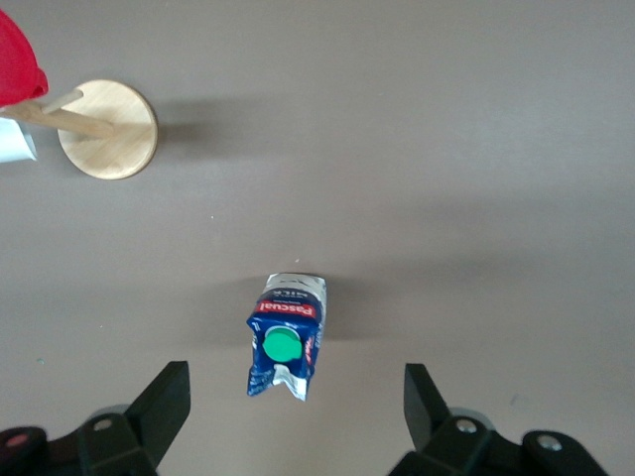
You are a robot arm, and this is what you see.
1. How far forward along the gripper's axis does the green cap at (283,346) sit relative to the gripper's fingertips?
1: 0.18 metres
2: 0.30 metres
1
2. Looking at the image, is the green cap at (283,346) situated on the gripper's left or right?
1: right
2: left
2
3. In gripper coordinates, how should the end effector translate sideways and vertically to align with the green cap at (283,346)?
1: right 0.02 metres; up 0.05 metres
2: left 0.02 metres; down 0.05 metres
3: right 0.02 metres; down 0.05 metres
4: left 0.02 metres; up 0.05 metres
2
